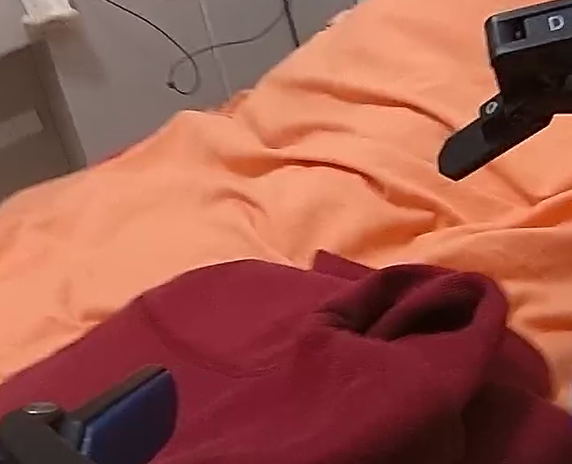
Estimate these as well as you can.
- Compute the depth of the spot at (x=234, y=83) in camera coordinates.
- 1.98 meters
- distance the spot at (x=162, y=135) and the spot at (x=234, y=83)
- 1.31 meters
- From the camera, how far is the spot at (x=142, y=434)?
- 0.13 meters
- So how far away from us is the spot at (x=145, y=24) in this picture?
- 1.82 meters
